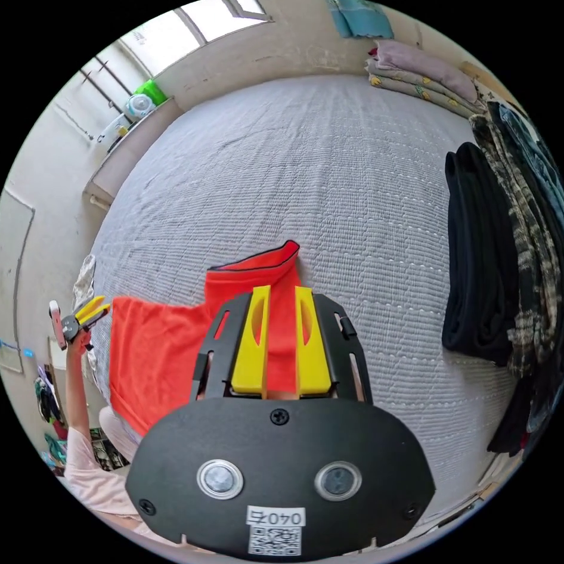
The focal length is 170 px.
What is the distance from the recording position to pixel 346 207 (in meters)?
0.266

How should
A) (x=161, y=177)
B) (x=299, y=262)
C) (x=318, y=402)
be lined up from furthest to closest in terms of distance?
(x=161, y=177) > (x=299, y=262) > (x=318, y=402)

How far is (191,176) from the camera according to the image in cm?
43.0

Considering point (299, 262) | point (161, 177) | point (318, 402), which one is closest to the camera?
point (318, 402)

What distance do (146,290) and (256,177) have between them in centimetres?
38.5

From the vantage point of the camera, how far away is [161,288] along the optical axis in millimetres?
326

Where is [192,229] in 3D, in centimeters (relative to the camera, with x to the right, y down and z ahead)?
(-21.0, -12.5, 34.9)

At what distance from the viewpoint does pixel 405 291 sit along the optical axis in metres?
0.206

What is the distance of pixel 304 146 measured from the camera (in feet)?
1.115

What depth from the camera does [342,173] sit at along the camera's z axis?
29.1 centimetres

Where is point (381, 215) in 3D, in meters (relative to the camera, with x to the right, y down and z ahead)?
(0.169, -0.114, 0.245)

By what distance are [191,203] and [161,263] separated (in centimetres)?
17.7

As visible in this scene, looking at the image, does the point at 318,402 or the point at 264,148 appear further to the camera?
the point at 264,148

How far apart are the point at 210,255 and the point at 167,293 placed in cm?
13.4

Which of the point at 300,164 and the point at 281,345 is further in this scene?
the point at 300,164

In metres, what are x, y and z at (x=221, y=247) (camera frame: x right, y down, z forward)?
(-0.117, -0.068, 0.309)

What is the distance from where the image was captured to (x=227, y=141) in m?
0.443

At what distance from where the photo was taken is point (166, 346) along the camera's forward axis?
269mm

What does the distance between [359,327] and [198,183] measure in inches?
20.88

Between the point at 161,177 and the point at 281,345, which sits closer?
the point at 281,345

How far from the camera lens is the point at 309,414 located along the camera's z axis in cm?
4.4

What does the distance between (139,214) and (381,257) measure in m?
0.778

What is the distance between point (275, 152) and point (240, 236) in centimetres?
25.6
